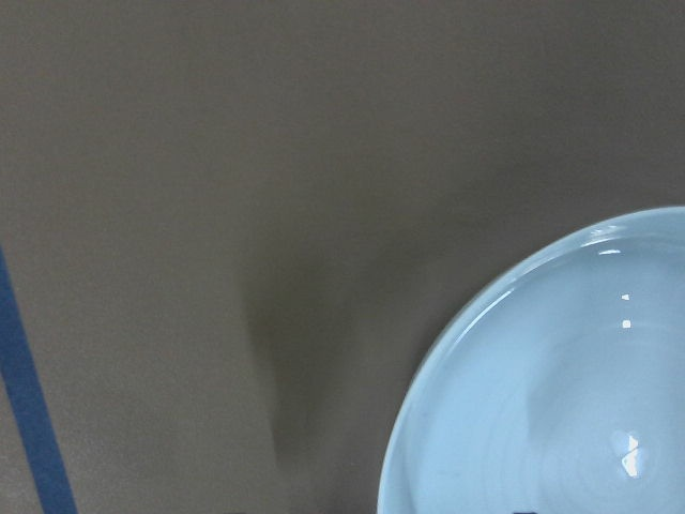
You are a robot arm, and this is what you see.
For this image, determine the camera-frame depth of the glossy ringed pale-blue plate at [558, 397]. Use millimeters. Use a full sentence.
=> Measured from the camera, the glossy ringed pale-blue plate at [558, 397] is 176 mm away.
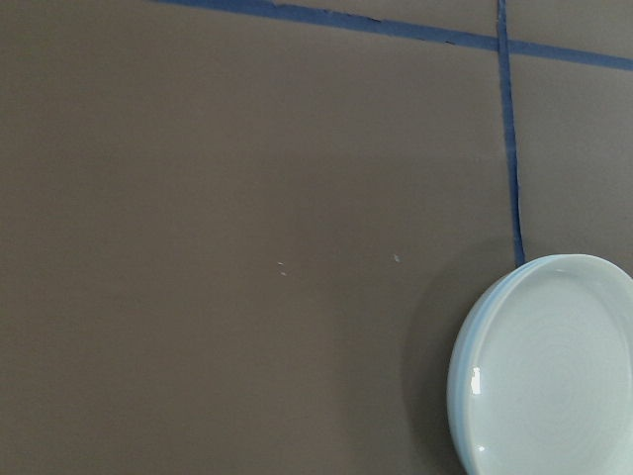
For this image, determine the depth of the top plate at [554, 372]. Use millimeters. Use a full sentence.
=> Measured from the camera, the top plate at [554, 372] is 319 mm away.
